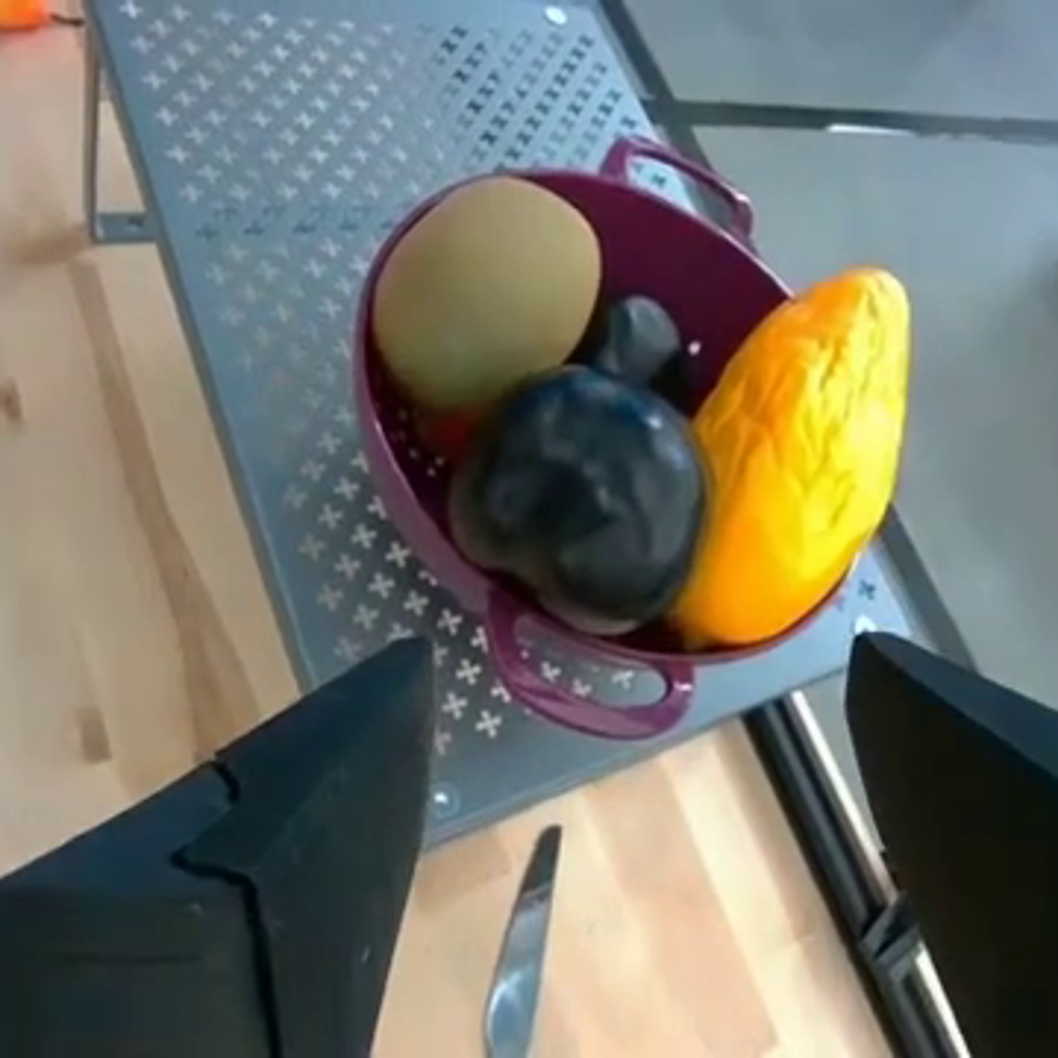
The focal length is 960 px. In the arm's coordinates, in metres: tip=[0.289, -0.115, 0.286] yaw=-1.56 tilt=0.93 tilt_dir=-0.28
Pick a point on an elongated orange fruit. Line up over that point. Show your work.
Elongated orange fruit: pixel (797, 456)
Going straight down, the gripper lands at: (308, 940)
Offset right in the image ~ 0.069 m
Offset up in the image ~ 0.087 m
Image right, in the arm's axes = (cos(yaw), sin(yaw)) = (cos(-1.56), sin(-1.56)) = (0.011, -1.000)
Image up, in the arm's axes = (-sin(yaw), cos(yaw)) = (1.000, 0.011)
Move = offset right * image right + offset up * image up = 0.069 * (0.011, -1.000) + 0.087 * (1.000, 0.011) = (0.088, -0.068) m
Goal = tip + move = (0.289, -0.115) + (0.088, -0.068) = (0.377, -0.183) m
Distance to move = sqrt(0.088**2 + (-0.068)**2) = 0.111 m
Lined up before moving (within 0.02 m)? 0.111 >= 0.02, so no
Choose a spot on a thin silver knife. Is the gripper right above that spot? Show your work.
Thin silver knife: pixel (518, 941)
Going straight down, the gripper lands at: (308, 940)
Offset right in the image ~ 0.082 m
Offset up in the image ~ 0.004 m
Image right, in the arm's axes = (cos(yaw), sin(yaw)) = (cos(-1.56), sin(-1.56)) = (0.011, -1.000)
Image up, in the arm's axes = (-sin(yaw), cos(yaw)) = (1.000, 0.011)
Move = offset right * image right + offset up * image up = 0.082 * (0.011, -1.000) + 0.004 * (1.000, 0.011) = (0.005, -0.082) m
Goal = tip + move = (0.289, -0.115) + (0.005, -0.082) = (0.294, -0.197) m
Distance to move = sqrt(0.005**2 + (-0.082)**2) = 0.082 m
Lined up (within 0.02 m)? 0.082 >= 0.02, so no
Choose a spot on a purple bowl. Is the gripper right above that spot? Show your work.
Purple bowl: pixel (586, 697)
Going straight down, the gripper lands at: (308, 940)
Offset right in the image ~ 0.028 m
Offset up in the image ~ 0.033 m
Image right, in the arm's axes = (cos(yaw), sin(yaw)) = (cos(-1.56), sin(-1.56)) = (0.011, -1.000)
Image up, in the arm's axes = (-sin(yaw), cos(yaw)) = (1.000, 0.011)
Move = offset right * image right + offset up * image up = 0.028 * (0.011, -1.000) + 0.033 * (1.000, 0.011) = (0.033, -0.028) m
Goal = tip + move = (0.289, -0.115) + (0.033, -0.028) = (0.322, -0.143) m
Distance to move = sqrt(0.033**2 + (-0.028)**2) = 0.043 m
Lined up (within 0.02 m)? 0.043 >= 0.02, so no
